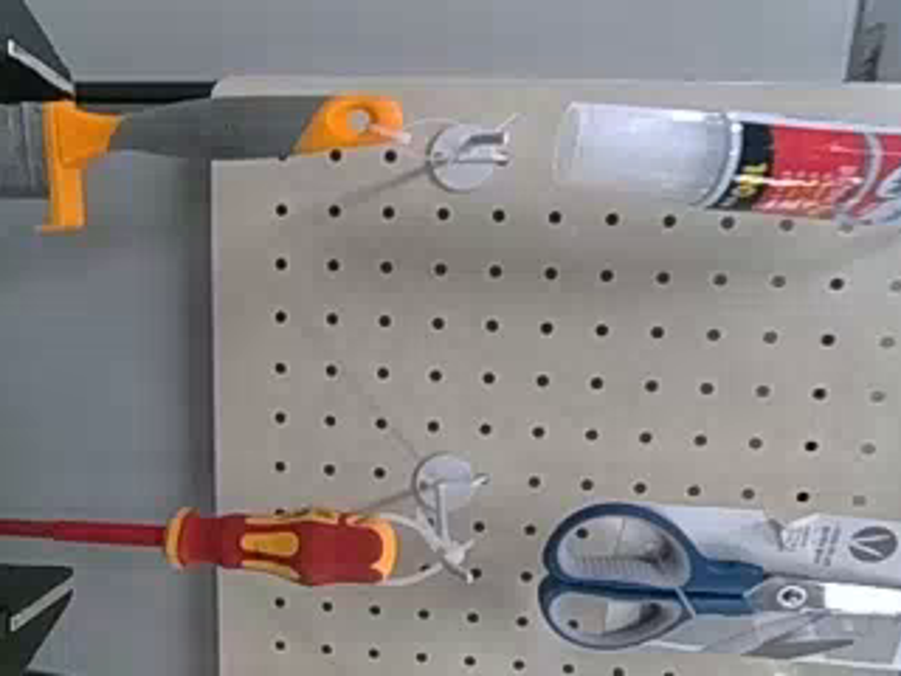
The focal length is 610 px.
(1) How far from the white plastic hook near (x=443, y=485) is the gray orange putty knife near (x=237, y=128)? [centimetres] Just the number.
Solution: 21.1
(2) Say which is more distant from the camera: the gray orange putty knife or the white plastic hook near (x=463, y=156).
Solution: white plastic hook
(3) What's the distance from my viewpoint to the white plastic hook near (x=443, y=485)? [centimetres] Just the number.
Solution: 33.7
